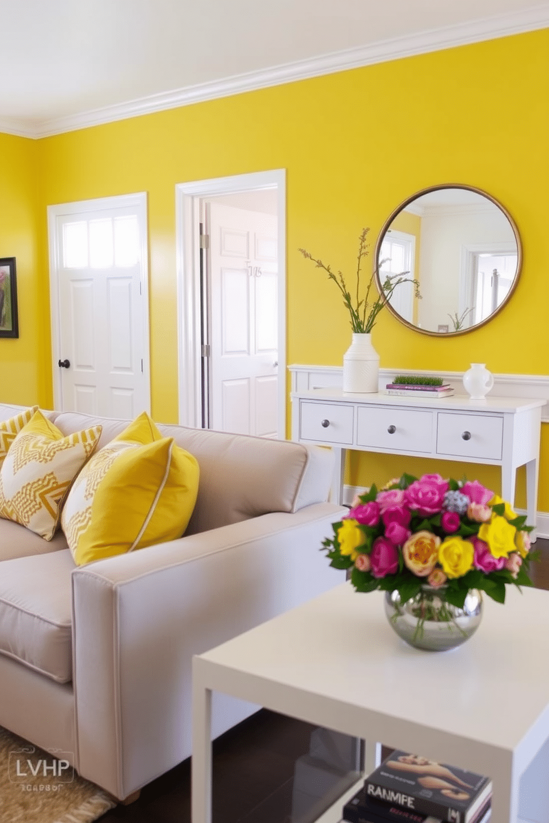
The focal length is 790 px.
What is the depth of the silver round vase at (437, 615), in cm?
142.4
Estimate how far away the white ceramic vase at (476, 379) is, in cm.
389.1
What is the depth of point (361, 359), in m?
4.172
